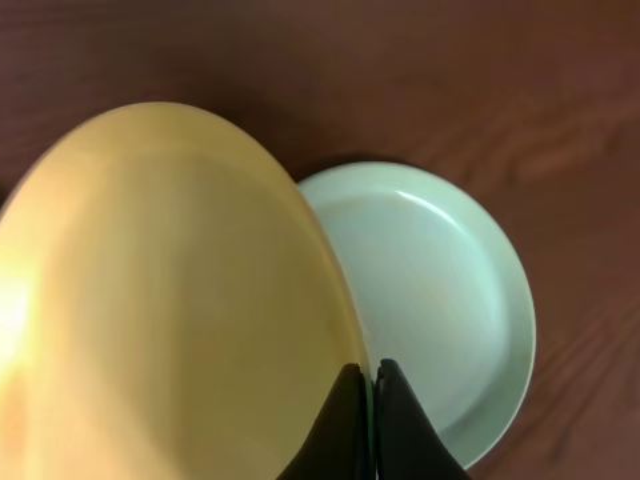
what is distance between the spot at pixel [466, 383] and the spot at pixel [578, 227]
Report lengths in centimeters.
16.8
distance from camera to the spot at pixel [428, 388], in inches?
10.3
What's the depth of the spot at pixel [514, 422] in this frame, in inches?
10.7
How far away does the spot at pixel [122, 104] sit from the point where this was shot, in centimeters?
28.1
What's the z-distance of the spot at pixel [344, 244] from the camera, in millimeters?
278
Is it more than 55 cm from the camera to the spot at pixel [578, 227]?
no
